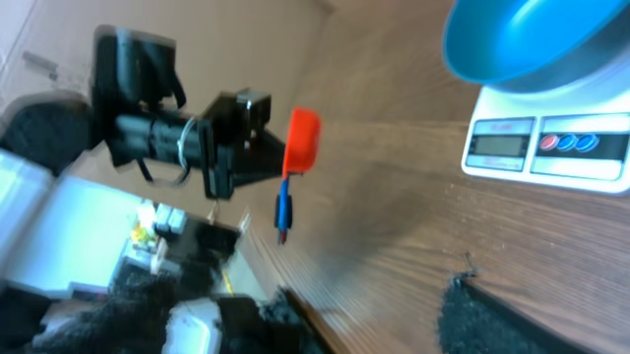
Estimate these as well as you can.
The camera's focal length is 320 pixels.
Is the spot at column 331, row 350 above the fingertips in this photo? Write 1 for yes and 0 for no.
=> 0
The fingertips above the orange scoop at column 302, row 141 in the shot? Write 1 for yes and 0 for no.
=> 0
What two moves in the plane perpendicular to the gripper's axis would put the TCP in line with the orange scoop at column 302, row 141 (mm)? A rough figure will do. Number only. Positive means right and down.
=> -10, 24
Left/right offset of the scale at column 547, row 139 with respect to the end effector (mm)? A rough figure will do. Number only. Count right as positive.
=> 216
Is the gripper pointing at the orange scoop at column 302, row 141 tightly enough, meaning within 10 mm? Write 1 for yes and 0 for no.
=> 0
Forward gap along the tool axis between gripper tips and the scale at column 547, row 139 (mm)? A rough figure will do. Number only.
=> 210
